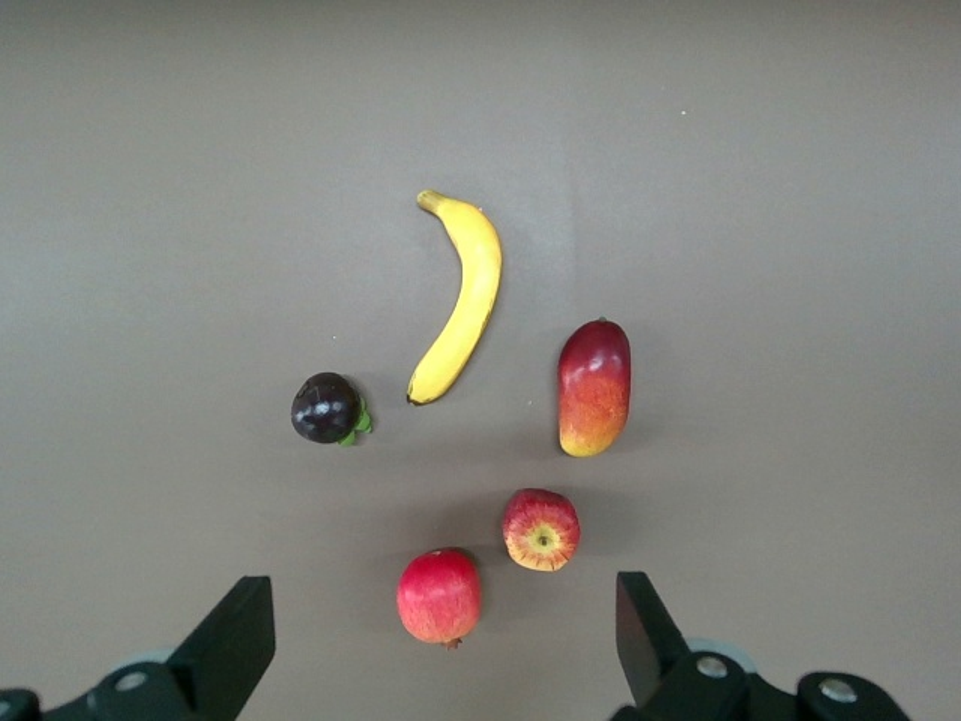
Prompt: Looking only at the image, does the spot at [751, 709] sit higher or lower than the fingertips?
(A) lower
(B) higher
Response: A

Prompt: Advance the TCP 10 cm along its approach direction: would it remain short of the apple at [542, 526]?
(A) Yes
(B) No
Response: A

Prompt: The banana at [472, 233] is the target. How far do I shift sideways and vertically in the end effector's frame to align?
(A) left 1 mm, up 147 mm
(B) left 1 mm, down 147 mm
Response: A

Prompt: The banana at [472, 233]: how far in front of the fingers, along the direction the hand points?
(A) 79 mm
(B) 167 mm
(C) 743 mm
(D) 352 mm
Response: D

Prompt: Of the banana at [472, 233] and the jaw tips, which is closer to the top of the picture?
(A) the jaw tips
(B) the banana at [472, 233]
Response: B

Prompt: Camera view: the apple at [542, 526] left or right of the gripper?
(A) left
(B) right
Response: B

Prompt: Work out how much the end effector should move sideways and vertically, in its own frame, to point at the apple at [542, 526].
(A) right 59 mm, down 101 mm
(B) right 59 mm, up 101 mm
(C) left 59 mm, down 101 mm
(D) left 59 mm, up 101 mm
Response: A

